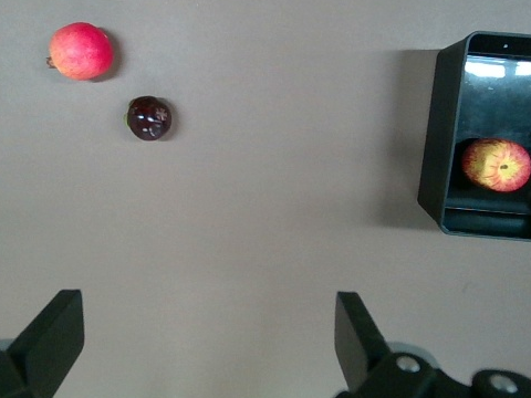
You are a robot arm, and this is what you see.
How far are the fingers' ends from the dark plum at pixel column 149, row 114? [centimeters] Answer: 42.9 cm
